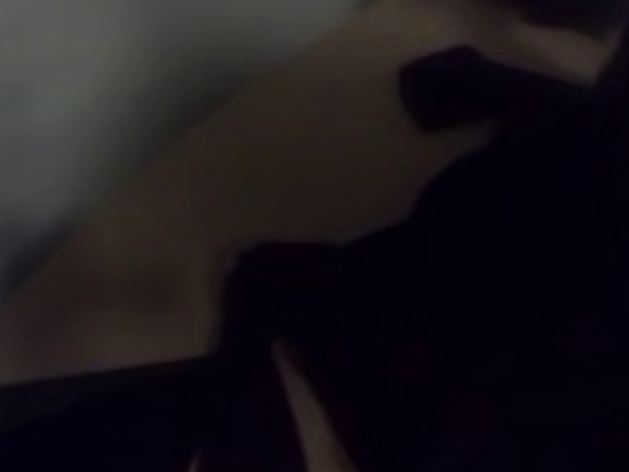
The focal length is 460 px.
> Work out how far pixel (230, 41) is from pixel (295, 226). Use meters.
Approximately 0.422 m.
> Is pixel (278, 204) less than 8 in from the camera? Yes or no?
No
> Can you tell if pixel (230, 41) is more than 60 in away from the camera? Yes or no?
No
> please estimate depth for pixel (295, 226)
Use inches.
Pixel (295, 226) sits about 18.3 in away.
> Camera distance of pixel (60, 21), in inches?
Estimated at 20.3 in.
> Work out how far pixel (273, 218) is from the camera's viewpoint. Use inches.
Close to 18.8 in.
